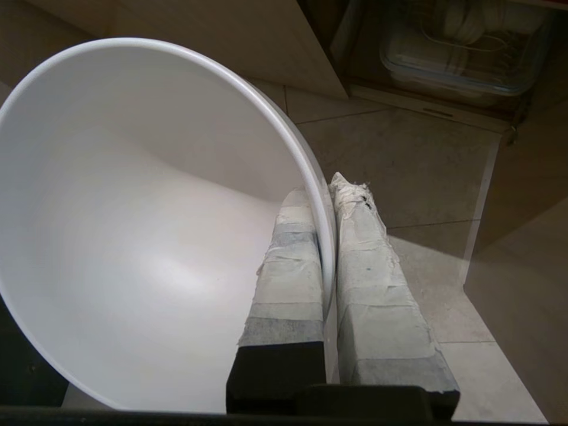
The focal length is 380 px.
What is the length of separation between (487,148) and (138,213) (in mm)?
1051

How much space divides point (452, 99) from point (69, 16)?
0.956 m

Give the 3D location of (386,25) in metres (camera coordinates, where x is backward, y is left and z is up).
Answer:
(-0.767, -0.208, 0.378)

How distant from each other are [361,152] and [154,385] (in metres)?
1.021

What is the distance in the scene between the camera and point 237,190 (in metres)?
0.161

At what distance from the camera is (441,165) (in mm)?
1041

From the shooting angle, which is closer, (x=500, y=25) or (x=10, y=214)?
(x=10, y=214)

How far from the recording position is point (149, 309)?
159mm

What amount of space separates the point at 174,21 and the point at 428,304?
0.934m

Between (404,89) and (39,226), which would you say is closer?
(39,226)

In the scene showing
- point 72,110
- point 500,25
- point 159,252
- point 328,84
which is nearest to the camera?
point 72,110

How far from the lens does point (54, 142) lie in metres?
0.137

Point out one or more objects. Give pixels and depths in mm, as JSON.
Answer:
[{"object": "dish", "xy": [138, 236], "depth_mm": 165}, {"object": "cabinet", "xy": [245, 41], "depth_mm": 702}]

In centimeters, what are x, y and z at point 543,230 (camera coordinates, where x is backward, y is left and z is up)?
(-56.2, -39.1, -2.6)

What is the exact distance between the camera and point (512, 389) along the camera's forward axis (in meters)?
1.018

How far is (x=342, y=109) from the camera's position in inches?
43.43

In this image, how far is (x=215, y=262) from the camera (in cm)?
16.8

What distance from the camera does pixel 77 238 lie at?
0.152m
